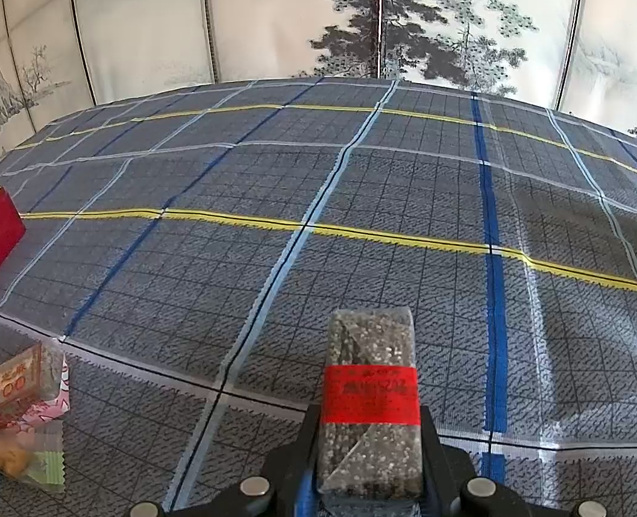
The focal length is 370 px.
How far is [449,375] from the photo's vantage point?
5.12 inches

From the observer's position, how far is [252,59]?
943 millimetres

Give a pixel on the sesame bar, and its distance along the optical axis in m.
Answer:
[372, 402], 0.090 m

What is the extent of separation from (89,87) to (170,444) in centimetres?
139.2

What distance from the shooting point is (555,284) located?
0.162 meters

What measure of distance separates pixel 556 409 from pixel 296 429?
0.326ft

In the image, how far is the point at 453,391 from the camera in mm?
125

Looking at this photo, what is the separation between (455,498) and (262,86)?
0.527 m

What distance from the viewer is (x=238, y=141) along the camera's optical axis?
32.1cm

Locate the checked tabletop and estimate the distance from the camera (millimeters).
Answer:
[554, 240], 190 millimeters

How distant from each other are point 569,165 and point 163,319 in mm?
339

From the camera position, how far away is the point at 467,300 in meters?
0.159

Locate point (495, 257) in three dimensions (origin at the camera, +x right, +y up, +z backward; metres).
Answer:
(0.092, 0.003, -0.180)

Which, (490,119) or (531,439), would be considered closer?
(531,439)

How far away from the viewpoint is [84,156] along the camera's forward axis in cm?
37.8

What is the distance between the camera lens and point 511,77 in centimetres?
78.6

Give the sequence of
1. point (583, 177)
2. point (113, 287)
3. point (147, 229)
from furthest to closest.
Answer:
point (583, 177) > point (147, 229) > point (113, 287)

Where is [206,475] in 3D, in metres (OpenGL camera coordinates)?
(-0.042, -0.073, -0.109)

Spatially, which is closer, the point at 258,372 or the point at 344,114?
the point at 258,372
